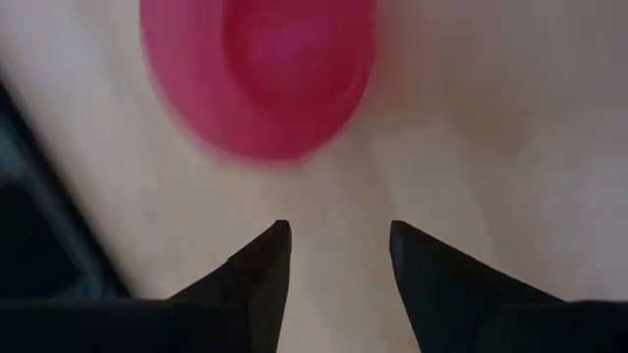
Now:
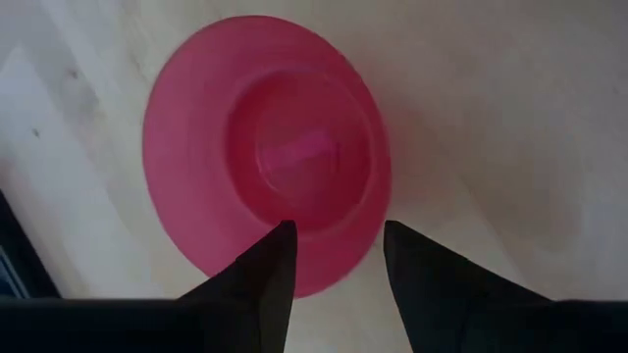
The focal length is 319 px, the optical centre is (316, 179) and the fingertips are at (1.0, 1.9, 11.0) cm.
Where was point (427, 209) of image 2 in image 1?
[397, 116]
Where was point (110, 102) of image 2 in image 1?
out of view
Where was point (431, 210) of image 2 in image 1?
[401, 117]
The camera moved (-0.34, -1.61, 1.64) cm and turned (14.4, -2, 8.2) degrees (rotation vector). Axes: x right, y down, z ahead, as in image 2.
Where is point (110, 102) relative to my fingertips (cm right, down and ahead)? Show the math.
Same point in image 1: out of view, so can't triangulate
Depth ≈ 21.5 cm
Right of the camera ≈ -14.1 cm
Down from the camera ≈ -5.3 cm
Offset = (right, down, depth) - fingertips = (-14.1, -5.3, 21.5) - (1.0, 1.9, 11.0) = (-15.1, -7.2, 10.5) cm
Would the fingertips close on that exact spot? no
